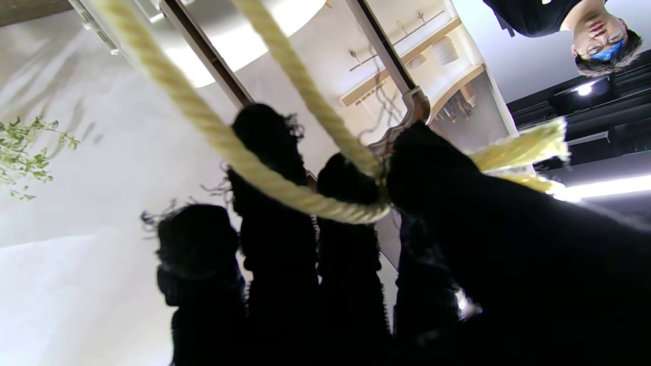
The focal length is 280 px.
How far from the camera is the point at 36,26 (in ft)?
1.376

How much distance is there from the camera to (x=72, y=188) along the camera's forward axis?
1.348 ft

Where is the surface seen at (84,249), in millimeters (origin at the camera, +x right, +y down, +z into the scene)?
(-343, 89, 395)

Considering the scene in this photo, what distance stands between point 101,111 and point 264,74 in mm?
298

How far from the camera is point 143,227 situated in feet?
1.409

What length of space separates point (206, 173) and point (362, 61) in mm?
496

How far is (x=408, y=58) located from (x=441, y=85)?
14.7 centimetres

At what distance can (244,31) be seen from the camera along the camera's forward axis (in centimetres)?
20.5

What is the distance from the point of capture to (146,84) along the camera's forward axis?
0.463 meters

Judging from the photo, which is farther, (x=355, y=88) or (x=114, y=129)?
(x=355, y=88)

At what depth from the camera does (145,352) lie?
395 mm

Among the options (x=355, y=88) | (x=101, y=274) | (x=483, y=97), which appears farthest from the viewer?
(x=483, y=97)

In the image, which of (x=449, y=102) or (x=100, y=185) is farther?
(x=449, y=102)

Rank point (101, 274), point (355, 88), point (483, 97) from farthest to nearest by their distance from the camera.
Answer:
point (483, 97) > point (355, 88) > point (101, 274)

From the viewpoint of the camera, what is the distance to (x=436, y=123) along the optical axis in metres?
0.843

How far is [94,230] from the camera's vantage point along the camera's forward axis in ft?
1.330

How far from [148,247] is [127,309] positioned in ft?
0.292

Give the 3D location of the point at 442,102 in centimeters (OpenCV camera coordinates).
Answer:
(36.9, -26.1, 85.5)

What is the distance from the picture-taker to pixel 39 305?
1.174ft

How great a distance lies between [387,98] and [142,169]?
573mm

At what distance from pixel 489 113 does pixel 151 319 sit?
1.125m

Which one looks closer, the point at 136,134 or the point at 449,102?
the point at 136,134

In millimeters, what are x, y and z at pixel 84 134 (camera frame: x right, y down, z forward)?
(-375, -84, 432)
